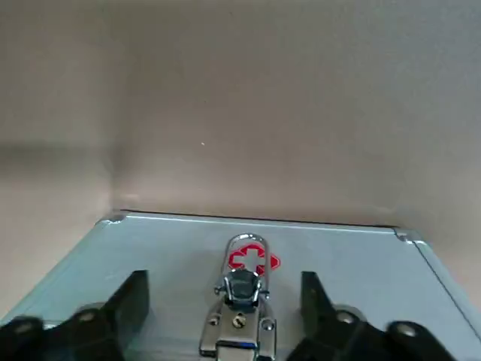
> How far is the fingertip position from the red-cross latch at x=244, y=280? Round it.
2 cm
